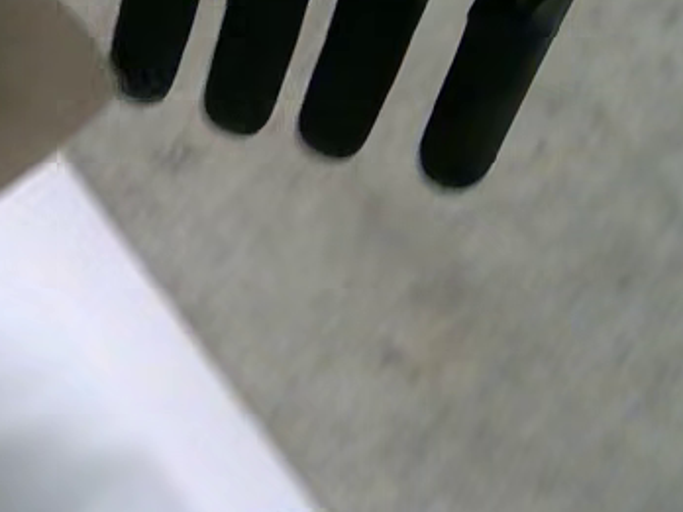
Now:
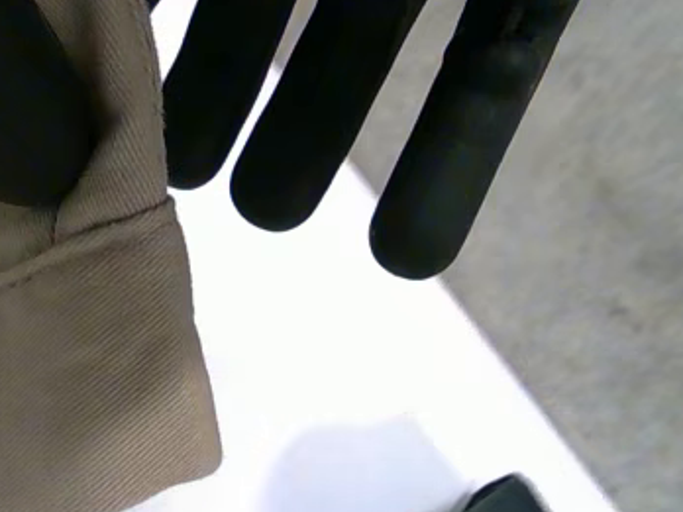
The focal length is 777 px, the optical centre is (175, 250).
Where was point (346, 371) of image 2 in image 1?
[56, 388]
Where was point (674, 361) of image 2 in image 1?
[456, 416]
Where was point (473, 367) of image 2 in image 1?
[228, 429]
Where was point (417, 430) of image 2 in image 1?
[159, 486]
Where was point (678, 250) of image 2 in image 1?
[454, 273]
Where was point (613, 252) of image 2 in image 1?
[384, 280]
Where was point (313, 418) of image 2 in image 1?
out of view
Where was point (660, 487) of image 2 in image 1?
out of view
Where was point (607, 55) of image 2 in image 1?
hidden
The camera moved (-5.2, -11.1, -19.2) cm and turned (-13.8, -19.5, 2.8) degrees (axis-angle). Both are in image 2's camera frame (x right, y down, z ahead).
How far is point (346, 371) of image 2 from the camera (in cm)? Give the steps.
Same point in image 1: (56, 388)
Lens distortion: small
With the camera's turn undone = (56, 388) rotated by (13.8, 19.5, -2.8) degrees = (326, 197)
Parallax in y = 197 - 371 = -174 px
Pixels from centre = 197 - 250 = -53 px
Depth = (focal length · move down - pixels from centre · move ahead) / parallax = (777 · (-11.1) - (-53) · (-19.2)) / (-174) = (-8624.7 - 1017.6) / (-174) = -9642.3 / (-174) = 55.4 cm
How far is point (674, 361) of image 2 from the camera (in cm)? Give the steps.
Same point in image 1: (456, 416)
Lens distortion: small
With the camera's turn undone = (456, 416) rotated by (13.8, 19.5, -2.8) degrees = (807, 216)
Parallax in y = 216 - 361 = -145 px
Pixels from centre = 216 - 250 = -34 px
Depth = (focal length · move down - pixels from centre · move ahead) / parallax = (777 · (-11.1) - (-34) · (-19.2)) / (-145) = (-8624.7 - 652.8) / (-145) = -9277.5 / (-145) = 64.0 cm
